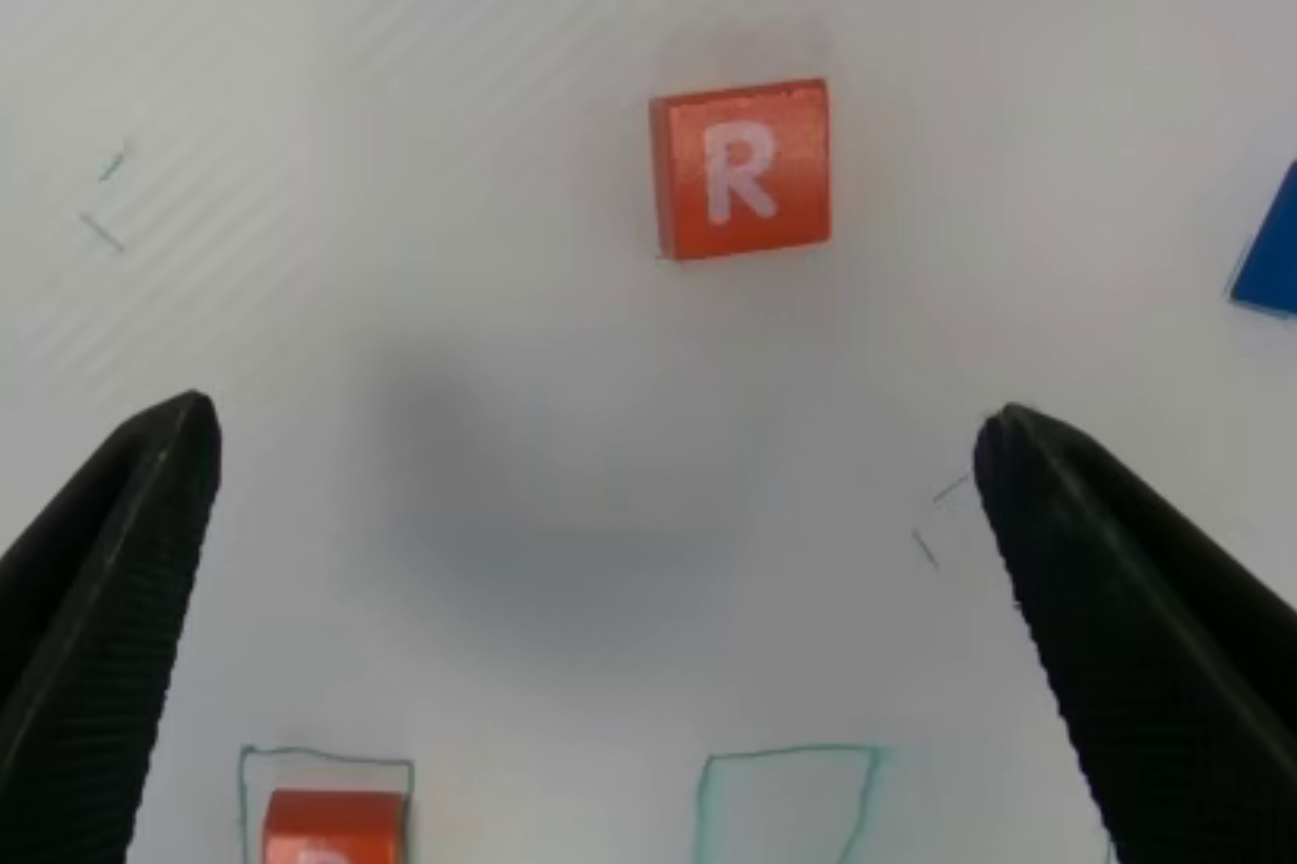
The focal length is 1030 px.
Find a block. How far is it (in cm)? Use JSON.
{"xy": [741, 140], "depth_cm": 17.9}
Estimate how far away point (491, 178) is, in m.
0.196
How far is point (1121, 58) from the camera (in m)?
0.196
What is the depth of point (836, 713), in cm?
24.1
